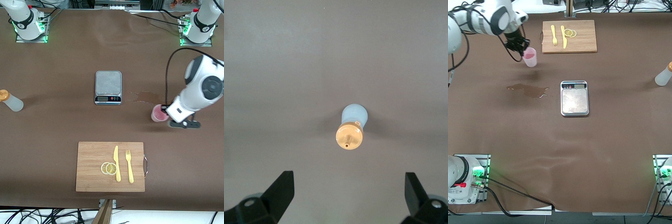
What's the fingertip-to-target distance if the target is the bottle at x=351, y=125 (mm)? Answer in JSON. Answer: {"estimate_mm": 201}
